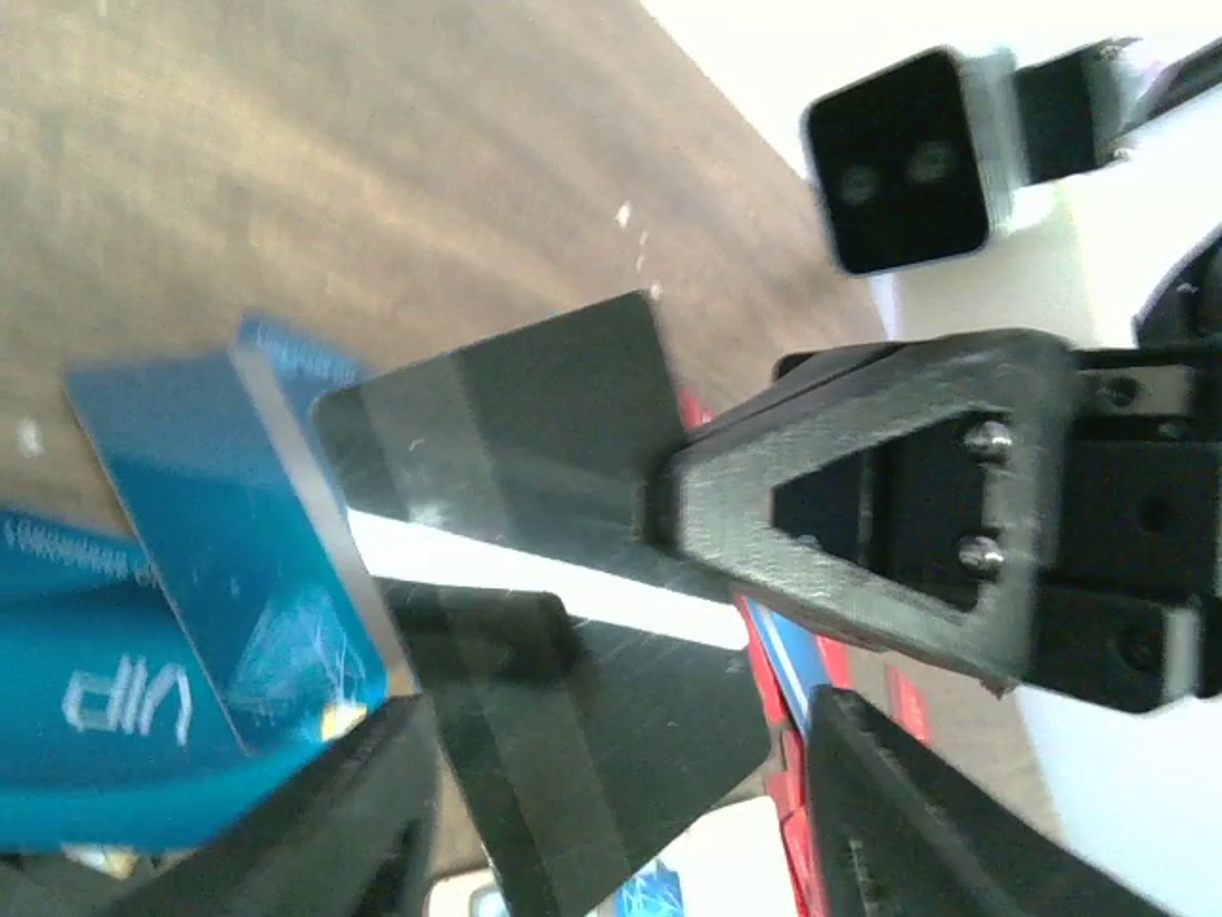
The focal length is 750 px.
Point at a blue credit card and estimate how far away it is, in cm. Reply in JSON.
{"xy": [214, 467], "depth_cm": 16.4}
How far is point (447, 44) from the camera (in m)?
0.317
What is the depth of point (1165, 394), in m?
0.136
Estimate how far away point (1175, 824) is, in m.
0.613
